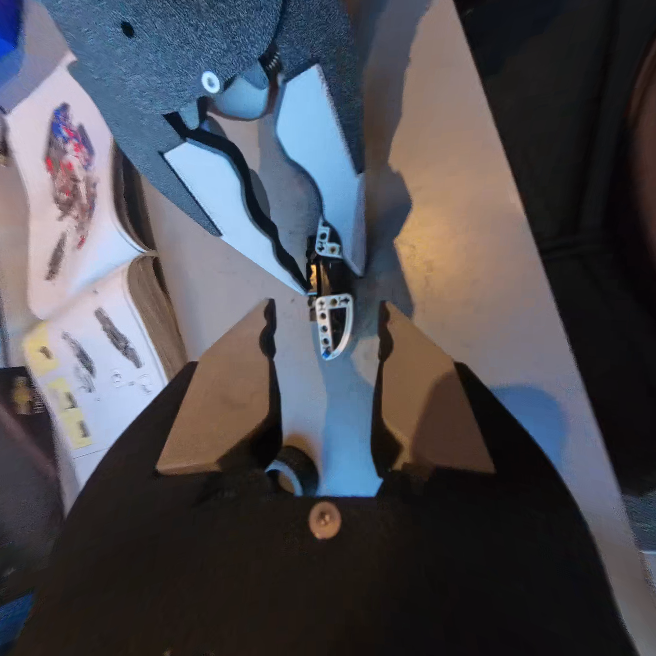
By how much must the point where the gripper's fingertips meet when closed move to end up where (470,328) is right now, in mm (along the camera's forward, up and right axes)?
(3, -15, 81)

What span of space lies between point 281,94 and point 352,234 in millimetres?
64

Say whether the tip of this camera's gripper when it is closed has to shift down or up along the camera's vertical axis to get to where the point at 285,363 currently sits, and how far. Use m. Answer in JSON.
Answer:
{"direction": "down", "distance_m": 0.041}

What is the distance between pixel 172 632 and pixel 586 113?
32.9cm

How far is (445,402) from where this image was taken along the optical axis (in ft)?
0.255

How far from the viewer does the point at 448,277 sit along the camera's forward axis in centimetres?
15.9

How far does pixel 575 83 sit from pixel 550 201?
0.262 feet

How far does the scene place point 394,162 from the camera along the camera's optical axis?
0.555 feet

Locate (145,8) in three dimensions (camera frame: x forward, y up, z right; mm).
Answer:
(82, 95, -54)

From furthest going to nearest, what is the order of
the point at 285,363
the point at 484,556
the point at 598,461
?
the point at 285,363 → the point at 598,461 → the point at 484,556

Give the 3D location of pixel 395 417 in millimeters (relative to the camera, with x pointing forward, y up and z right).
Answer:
(73, -24, 18)

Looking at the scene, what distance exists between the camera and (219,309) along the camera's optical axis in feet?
0.741

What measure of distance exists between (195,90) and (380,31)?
14.7 centimetres

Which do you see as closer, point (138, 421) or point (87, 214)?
point (138, 421)

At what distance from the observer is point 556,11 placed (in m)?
0.202

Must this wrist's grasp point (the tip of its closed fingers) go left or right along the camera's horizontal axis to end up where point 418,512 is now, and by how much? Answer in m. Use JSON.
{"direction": "right", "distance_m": 0.017}

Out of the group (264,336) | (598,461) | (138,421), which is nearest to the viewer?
(138,421)

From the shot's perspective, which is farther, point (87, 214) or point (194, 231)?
point (87, 214)

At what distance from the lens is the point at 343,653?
0.121ft

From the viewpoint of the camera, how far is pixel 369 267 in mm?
177

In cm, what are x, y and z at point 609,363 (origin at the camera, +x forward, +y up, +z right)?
(20.9, -2.7, 21.4)

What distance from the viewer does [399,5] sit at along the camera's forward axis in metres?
0.166

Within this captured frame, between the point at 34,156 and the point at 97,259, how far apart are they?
0.213 m

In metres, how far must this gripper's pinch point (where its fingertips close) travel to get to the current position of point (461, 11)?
0.324

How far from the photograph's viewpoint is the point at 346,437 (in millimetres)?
185

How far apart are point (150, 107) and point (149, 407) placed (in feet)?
0.346

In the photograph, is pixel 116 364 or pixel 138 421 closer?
pixel 138 421
